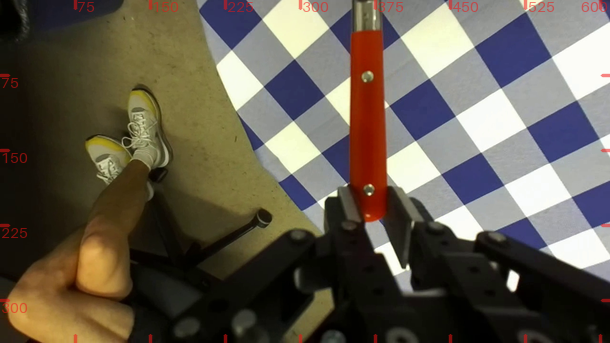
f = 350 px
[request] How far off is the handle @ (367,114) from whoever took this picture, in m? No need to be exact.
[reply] About 0.16 metres.
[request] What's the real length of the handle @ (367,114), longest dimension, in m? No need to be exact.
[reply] About 0.09 metres.
